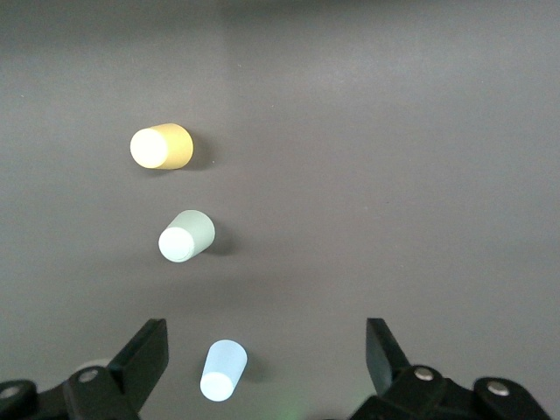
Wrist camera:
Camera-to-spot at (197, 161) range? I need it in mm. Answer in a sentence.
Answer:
The distance from the camera to the spot at (197, 161) comes out to 570 millimeters.
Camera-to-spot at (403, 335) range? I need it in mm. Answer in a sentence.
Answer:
The distance from the camera to the spot at (403, 335) comes out to 619 millimeters.
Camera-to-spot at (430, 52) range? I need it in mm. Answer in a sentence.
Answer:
The distance from the camera to the spot at (430, 52) comes out to 510 millimeters.
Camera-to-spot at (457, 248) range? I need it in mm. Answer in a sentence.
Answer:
The distance from the camera to the spot at (457, 248) comes out to 577 millimeters.
